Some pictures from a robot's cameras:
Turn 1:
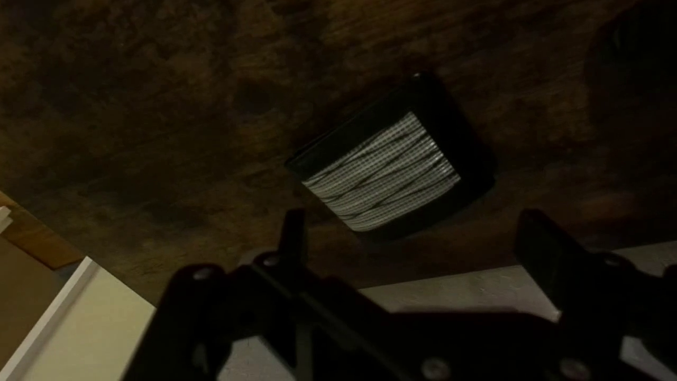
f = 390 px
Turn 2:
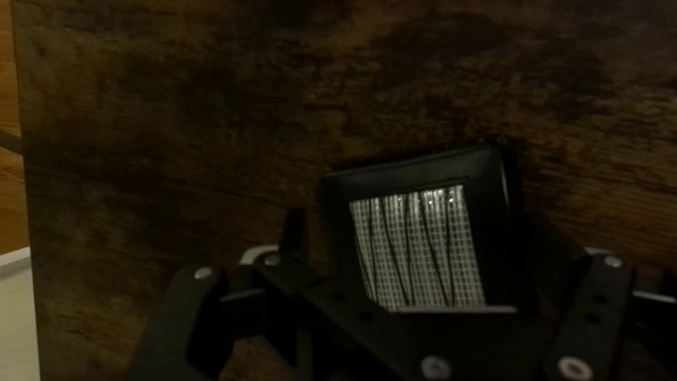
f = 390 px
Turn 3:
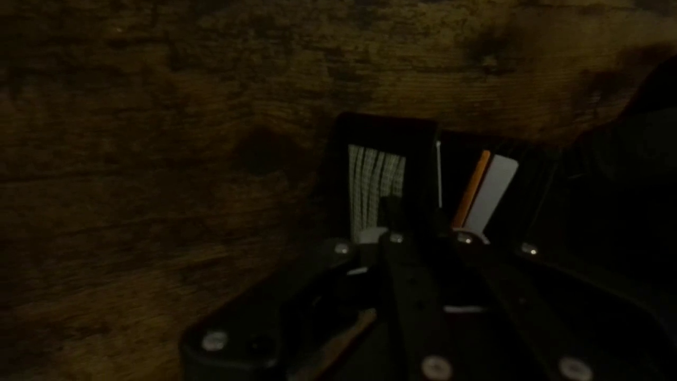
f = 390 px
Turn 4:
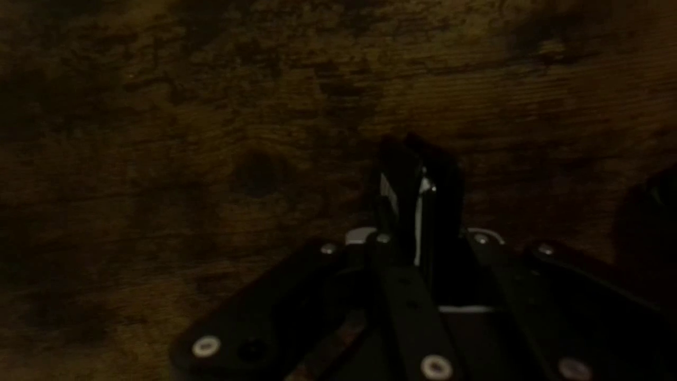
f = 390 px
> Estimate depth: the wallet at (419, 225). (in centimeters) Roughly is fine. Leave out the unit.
13
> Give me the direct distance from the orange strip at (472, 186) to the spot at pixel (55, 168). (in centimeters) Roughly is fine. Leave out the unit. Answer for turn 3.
20
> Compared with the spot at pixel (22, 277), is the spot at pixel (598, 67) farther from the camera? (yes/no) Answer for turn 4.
no
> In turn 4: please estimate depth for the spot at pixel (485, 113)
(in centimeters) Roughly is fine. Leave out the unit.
20
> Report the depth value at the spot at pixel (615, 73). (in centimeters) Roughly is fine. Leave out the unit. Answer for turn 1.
21
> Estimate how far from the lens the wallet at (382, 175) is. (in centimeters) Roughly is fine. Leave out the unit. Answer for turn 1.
25
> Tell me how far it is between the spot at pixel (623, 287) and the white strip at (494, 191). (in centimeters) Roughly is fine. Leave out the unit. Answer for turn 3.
10
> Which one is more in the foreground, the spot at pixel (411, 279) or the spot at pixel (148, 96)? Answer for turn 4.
spot at pixel (411, 279)
